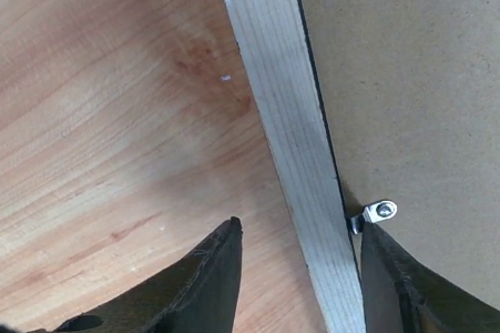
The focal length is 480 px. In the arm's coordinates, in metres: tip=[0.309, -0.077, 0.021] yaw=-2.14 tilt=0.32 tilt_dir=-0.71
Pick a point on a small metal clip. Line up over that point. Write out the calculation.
Small metal clip: pixel (379, 211)
Going straight down, the gripper lands at: (300, 230)
Error right in the image ≈ 0.026 m
Error up in the image ≈ 0.002 m
Image right, in the arm's axes = (cos(yaw), sin(yaw)) = (cos(-2.14), sin(-2.14)) = (-0.539, -0.842)
Image up, in the arm's axes = (-sin(yaw), cos(yaw)) = (0.842, -0.539)
Move = error right × image right + error up × image up = 0.026 × (-0.539, -0.842) + 0.002 × (0.842, -0.539) = (-0.012, -0.023) m
Target = tip + move = (0.309, -0.077) + (-0.012, -0.023) = (0.297, -0.100) m
Length of the move = √((-0.012)² + (-0.023)²) = 0.026 m
Lined up before moving (within 0.02 m)? 0.026 ≥ 0.02, so no
